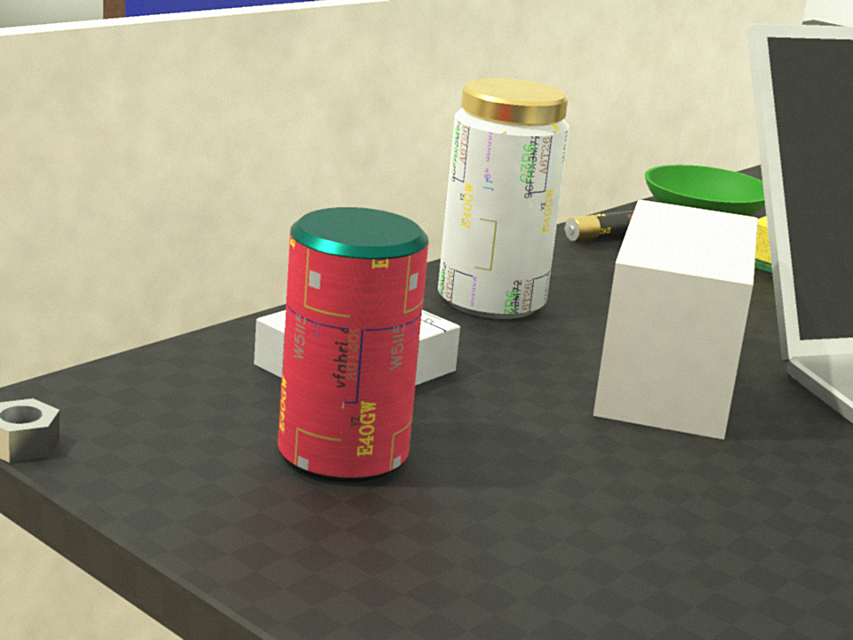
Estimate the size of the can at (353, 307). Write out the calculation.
Real size ≈ 13.2 cm
Edge pixels: (340, 480), (361, 208)
Size in pixels = √((361 - 340)² + (480 - 208)²) = 273 px
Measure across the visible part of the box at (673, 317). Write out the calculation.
Real size ≈ 7.1 cm
Edge pixels: (610, 307), (744, 329)
Size in pixels = √((744 - 610)² + (329 - 307)²) = 136 px
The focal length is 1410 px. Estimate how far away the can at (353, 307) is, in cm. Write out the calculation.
Depth = focal length · real size / size in pixels = 1410 · 13.2 / 273 = 68.2 cm
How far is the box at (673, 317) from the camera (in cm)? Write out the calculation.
Depth = focal length · real size / size in pixels = 1410 · 7.1 / 136 = 73.6 cm
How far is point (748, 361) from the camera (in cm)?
87.9
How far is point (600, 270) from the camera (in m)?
1.013
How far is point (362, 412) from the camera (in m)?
0.671
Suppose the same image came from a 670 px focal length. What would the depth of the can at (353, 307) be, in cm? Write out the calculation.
Depth = focal length · real size / size in pixels = 670 · 13.2 / 273 = 32.4 cm
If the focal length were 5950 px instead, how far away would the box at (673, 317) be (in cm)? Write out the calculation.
Depth = focal length · real size / size in pixels = 5950 · 7.1 / 136 = 310.6 cm
